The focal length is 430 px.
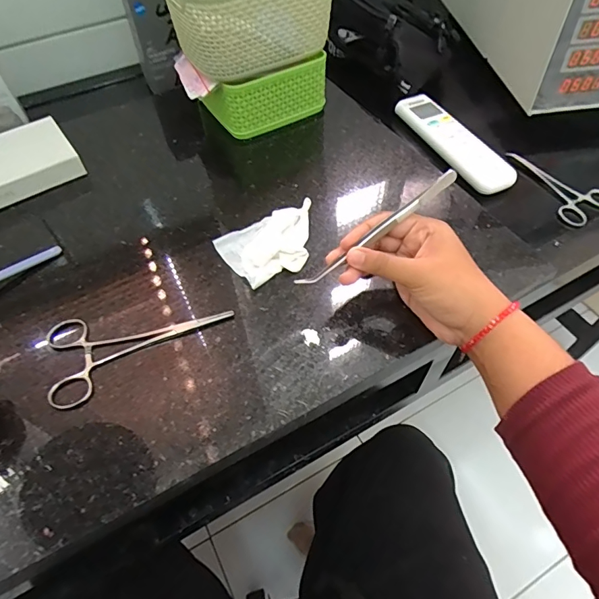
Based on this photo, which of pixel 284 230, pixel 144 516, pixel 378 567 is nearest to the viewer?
pixel 144 516

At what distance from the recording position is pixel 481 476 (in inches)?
39.25

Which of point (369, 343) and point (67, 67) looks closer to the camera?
point (369, 343)

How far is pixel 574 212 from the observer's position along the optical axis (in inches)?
17.42

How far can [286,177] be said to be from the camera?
1.498 feet

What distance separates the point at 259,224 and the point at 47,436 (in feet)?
0.798

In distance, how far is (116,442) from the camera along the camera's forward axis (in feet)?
0.993

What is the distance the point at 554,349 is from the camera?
0.280m

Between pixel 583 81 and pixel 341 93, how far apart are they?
27.4 centimetres

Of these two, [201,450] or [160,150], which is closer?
[201,450]

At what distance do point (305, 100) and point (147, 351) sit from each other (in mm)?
339

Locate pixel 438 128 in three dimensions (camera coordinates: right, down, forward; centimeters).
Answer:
(16.3, -20.0, 50.2)

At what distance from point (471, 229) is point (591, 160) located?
0.277 meters

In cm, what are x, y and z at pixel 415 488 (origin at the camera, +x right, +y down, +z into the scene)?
(14.1, 22.9, 52.1)

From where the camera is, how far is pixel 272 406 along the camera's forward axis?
31.6 centimetres

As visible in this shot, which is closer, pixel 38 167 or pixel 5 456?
pixel 5 456

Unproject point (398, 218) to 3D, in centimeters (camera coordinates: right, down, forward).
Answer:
(7.6, -6.1, 32.6)

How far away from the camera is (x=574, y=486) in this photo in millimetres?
248

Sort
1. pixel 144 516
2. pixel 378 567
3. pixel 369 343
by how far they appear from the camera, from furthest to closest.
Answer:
1. pixel 378 567
2. pixel 369 343
3. pixel 144 516

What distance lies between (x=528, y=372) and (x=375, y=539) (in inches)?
12.69

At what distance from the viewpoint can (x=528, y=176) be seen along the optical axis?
0.472m

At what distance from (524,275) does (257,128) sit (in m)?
0.325

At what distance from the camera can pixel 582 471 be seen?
246mm
